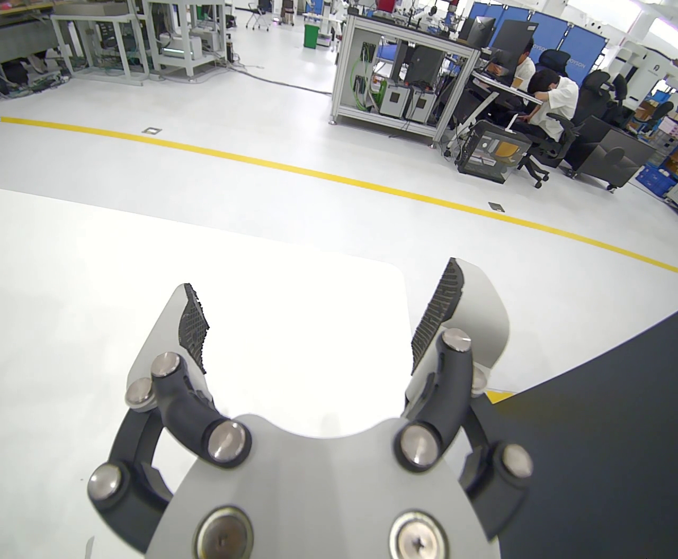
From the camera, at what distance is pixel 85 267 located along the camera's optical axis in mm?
357

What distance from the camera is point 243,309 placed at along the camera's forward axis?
35.2 cm

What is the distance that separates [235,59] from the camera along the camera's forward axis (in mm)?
3729

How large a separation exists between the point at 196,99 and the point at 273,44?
12.066ft

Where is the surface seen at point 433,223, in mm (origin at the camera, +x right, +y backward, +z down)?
(724, -1733, -351)

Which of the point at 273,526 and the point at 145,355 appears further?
the point at 145,355

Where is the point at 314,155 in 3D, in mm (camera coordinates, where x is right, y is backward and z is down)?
(-121, -2109, -994)

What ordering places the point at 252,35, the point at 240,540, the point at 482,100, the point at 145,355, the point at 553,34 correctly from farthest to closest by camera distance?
the point at 252,35
the point at 553,34
the point at 482,100
the point at 145,355
the point at 240,540

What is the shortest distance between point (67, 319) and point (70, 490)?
197mm

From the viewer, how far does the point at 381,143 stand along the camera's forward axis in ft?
8.244

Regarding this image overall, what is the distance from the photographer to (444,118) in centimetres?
246.3

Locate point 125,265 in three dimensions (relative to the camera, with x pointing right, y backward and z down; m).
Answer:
(-0.301, -0.371, -0.013)

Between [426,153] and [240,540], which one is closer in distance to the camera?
[240,540]

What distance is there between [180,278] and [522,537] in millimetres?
931

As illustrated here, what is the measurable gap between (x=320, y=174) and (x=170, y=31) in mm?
3078

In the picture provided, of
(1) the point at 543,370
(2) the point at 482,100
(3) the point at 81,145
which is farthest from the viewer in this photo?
(2) the point at 482,100

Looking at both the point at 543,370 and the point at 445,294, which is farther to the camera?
the point at 543,370

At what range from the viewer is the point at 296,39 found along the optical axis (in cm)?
552.0

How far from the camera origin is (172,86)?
2.783 m

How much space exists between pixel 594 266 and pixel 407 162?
1.683 meters

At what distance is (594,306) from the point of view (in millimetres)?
1454

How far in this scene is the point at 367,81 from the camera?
240.0cm

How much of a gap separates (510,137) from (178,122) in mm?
2960
